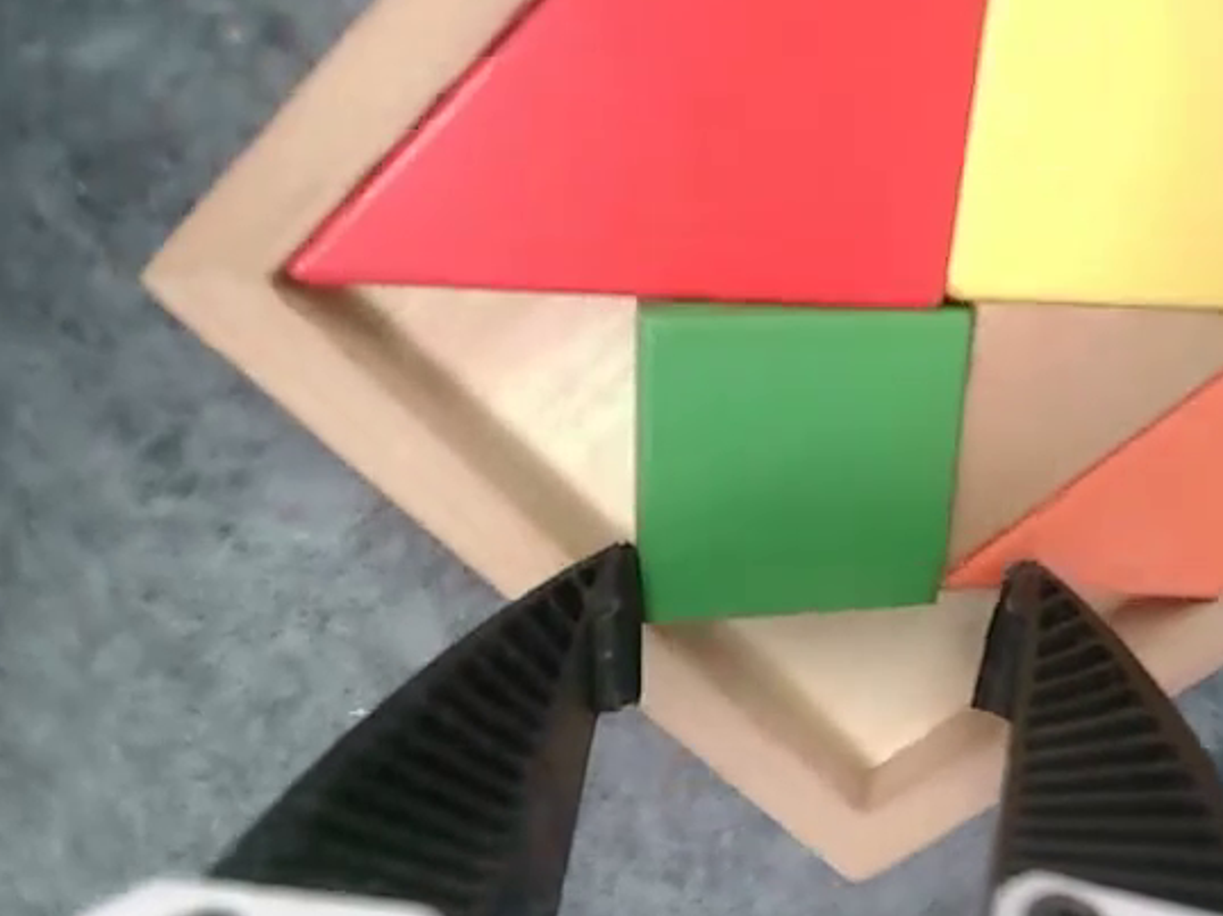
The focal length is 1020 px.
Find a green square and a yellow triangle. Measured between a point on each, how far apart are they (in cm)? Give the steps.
Green square: pixel (803, 458), depth ≈ 11.8 cm
Yellow triangle: pixel (1210, 101), depth ≈ 10.4 cm
Gap across the image ≈ 5.4 cm
Depth gap = 11.8 − 10.4 = 1.4 cm
Total distance = √(gap across the image² + depth gap²) = √(5.4² + 1.4²) = 5.6 cm
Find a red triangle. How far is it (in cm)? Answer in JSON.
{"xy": [733, 101], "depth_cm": 10.3}
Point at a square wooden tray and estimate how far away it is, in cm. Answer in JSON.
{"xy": [326, 364], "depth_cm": 11.6}
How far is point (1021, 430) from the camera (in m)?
0.121
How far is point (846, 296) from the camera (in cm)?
11.1
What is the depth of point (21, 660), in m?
0.141
